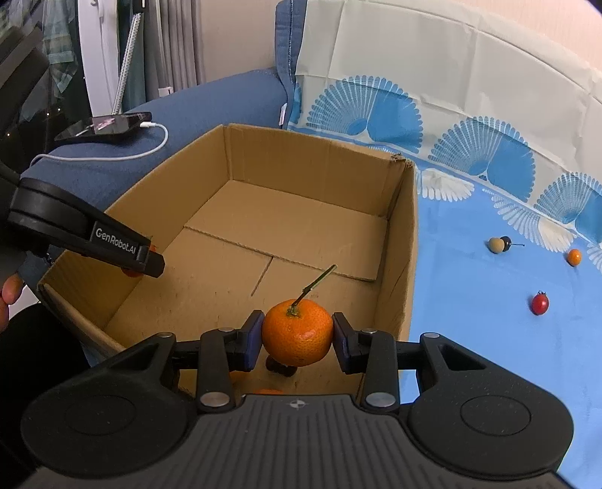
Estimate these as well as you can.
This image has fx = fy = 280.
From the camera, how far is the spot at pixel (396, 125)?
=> I'd say 56.0 cm.
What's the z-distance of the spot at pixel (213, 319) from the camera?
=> About 27.9 cm.
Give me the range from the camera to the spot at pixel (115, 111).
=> 59.3 cm.
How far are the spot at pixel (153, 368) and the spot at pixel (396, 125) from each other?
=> About 64.1 cm apart.
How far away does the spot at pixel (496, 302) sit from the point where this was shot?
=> About 33.1 cm from the camera.
